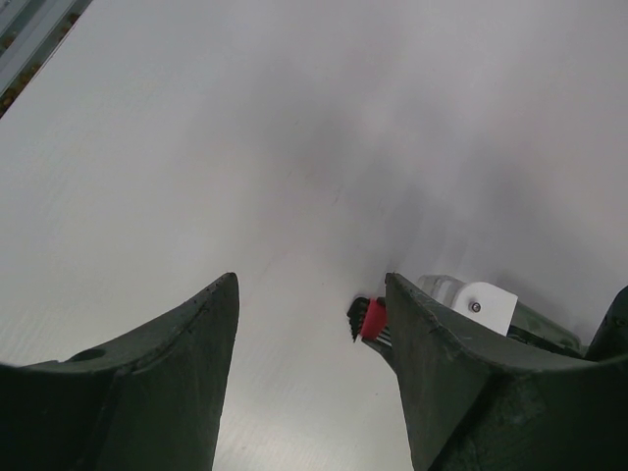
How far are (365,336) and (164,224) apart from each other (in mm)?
200

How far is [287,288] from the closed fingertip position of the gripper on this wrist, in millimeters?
190

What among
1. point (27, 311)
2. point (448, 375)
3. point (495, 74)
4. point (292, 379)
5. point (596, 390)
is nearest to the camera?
point (596, 390)

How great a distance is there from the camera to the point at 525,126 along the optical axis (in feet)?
1.40

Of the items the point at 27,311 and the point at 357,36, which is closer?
the point at 27,311

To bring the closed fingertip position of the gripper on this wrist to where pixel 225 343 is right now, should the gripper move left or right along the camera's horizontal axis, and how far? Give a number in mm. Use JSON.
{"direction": "left", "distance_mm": 29}

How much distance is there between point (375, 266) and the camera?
1.192 feet

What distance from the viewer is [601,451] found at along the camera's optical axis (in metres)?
0.04

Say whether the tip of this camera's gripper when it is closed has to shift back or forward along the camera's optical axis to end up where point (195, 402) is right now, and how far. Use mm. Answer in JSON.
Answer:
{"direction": "back", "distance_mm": 52}

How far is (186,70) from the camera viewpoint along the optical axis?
0.31 m

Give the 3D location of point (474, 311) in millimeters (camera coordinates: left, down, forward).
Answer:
(-78, 37, 187)

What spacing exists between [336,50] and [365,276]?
0.698 feet

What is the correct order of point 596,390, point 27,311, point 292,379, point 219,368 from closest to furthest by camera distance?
point 596,390
point 219,368
point 27,311
point 292,379

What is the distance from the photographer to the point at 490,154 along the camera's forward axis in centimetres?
41.0

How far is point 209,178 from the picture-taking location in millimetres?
316

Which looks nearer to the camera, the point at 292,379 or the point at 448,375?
the point at 448,375

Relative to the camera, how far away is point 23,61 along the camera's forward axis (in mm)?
276

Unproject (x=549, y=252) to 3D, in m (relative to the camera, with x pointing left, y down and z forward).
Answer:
(-0.267, 0.019, 0.435)

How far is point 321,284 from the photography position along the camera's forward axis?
34.6 cm

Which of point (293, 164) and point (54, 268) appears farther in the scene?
point (293, 164)

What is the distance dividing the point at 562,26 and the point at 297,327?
465 millimetres

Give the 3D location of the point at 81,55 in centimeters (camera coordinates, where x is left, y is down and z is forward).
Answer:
(17.9, -13.8, 28.8)

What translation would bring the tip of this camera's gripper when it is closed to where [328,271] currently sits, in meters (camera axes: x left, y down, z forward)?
(-0.012, 0.013, 0.199)

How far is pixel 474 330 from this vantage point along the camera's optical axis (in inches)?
3.55

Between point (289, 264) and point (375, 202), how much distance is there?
10.1 cm

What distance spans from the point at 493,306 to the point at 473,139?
267mm

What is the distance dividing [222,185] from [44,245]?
13.7cm
